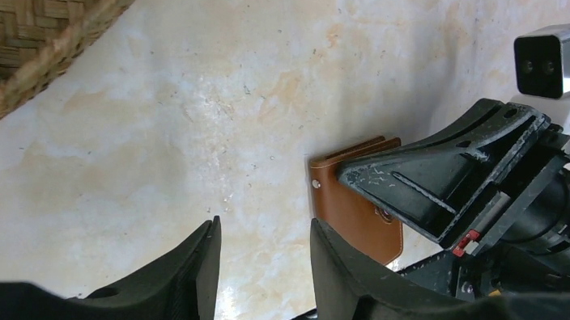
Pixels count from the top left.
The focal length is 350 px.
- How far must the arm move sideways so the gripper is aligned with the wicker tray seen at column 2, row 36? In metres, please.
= left by 0.108
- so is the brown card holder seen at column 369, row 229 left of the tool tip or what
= No.
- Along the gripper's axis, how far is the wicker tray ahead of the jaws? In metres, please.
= 0.056
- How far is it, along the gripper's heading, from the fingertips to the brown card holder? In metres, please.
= 0.067
